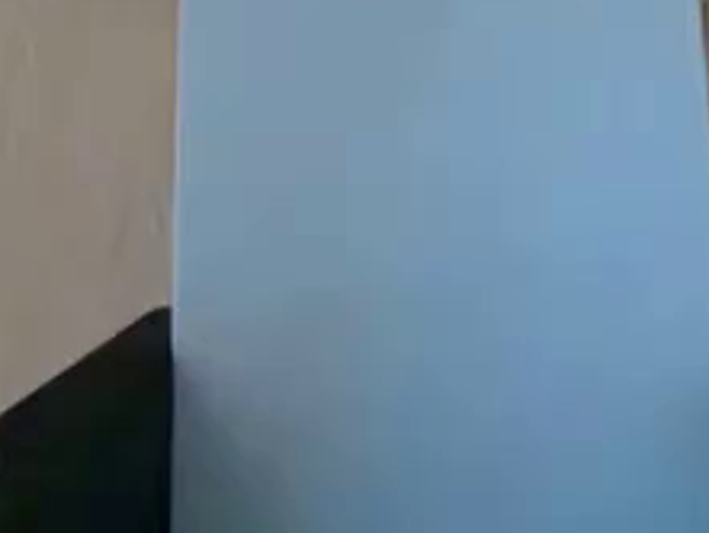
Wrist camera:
what's the real distance the surface at x=614, y=361 to the surface at x=251, y=219
(Unit: millimetres) Number only. -> 34
How far does the surface at x=8, y=258 lie from the point of view of this shot? (Unit: millimetres) Number only. -> 153
Along the viewing direction, how far away is the surface at x=380, y=226? (Unit: millimetres) Number only. -> 92
For this image, determine the depth of the surface at x=181, y=518. (Unit: millimetres) Number only. -> 89
Taking depth into account, what's the distance between the surface at x=370, y=110 and the surface at x=181, y=518? (Unit: millimetres) Number only. -> 39
